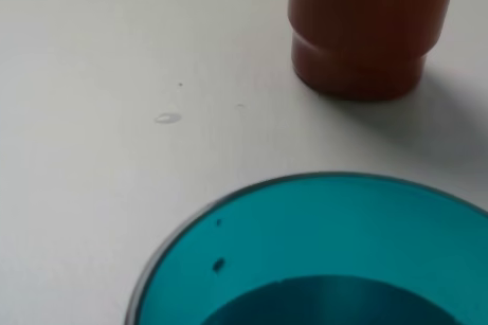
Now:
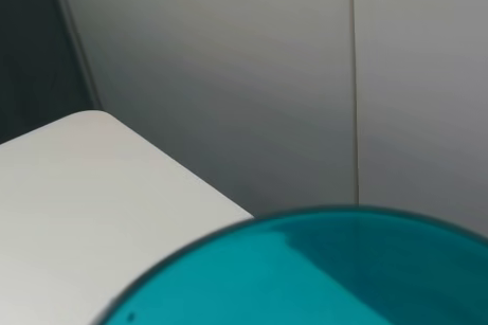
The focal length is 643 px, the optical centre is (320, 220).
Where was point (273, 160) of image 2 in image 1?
out of view
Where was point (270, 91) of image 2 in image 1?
out of view
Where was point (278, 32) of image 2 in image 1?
out of view
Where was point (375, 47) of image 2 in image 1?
out of view
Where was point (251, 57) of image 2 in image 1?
out of view
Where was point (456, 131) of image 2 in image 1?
out of view
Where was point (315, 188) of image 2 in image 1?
out of view
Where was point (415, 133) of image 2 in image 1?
out of view
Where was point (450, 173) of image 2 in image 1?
out of view
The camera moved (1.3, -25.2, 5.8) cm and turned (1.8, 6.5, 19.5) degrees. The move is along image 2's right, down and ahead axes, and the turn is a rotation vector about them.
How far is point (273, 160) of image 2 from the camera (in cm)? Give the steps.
Match in image 1: out of view, so can't triangulate
Depth ≈ 62.2 cm
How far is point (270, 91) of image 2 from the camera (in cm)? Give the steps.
Match in image 1: out of view, so can't triangulate
Depth ≈ 56.7 cm
